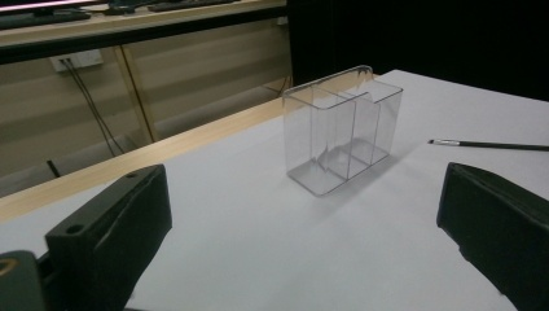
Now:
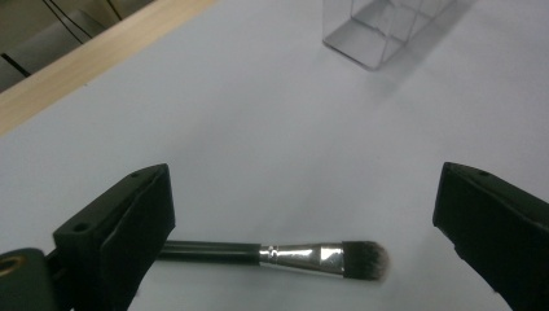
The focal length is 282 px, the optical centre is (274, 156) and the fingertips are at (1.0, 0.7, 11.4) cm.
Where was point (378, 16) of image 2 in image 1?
[329, 160]
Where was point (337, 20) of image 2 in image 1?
[299, 160]
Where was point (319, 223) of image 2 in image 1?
out of view
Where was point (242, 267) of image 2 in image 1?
out of view
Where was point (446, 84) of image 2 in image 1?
[373, 212]
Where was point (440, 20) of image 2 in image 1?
[376, 167]
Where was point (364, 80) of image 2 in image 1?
[311, 203]
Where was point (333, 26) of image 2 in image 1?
[295, 164]
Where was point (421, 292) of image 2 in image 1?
out of view
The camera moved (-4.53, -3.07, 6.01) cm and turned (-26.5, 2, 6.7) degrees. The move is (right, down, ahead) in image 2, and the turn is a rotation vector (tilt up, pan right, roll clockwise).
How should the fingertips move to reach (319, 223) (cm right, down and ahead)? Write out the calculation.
In image 1: out of view, so can't triangulate
Depth ~ 17.2 cm
Right of the camera = (x - centre x) * depth / focal length = (319 - 274) * 17.2 / 282 = 2.7 cm
Down from the camera = (y - centre y) * depth / focal length = (223 - 156) * 17.2 / 282 = 4.1 cm
From the fingertips = (right, down, depth) - fingertips = (2.7, 4.1, 17.2) - (1.0, 0.7, 11.4) = (1.7, 3.4, 5.8) cm
Would closing now pinch that exact spot? no
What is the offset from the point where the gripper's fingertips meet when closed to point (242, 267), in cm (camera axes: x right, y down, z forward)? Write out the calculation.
In image 1: out of view, so can't triangulate
Depth ~ 16.4 cm
Right of the camera = (x - centre x) * depth / focal length = (242 - 274) * 16.4 / 282 = -1.9 cm
Down from the camera = (y - centre y) * depth / focal length = (267 - 156) * 16.4 / 282 = 6.5 cm
From the fingertips = (right, down, depth) - fingertips = (-1.9, 6.5, 16.4) - (1.0, 0.7, 11.4) = (-2.9, 5.8, 5.0) cm
Would closing now pinch that exact spot? no
